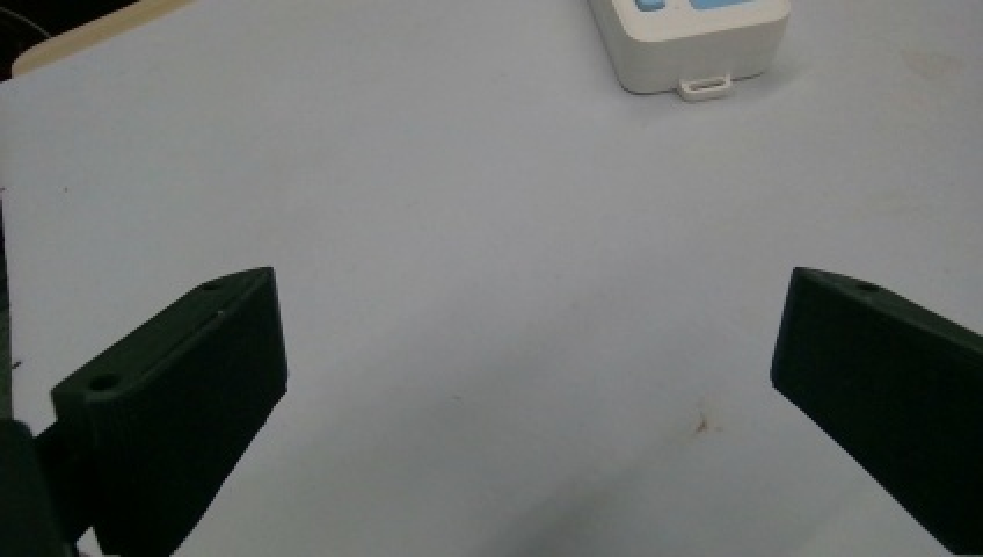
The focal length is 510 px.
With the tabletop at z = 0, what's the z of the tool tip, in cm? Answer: The tips are 6.6 centimeters up.
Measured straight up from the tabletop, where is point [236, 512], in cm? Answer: Its height is 0.0 centimeters.
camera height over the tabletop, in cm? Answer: The camera is at 16.2 centimeters.
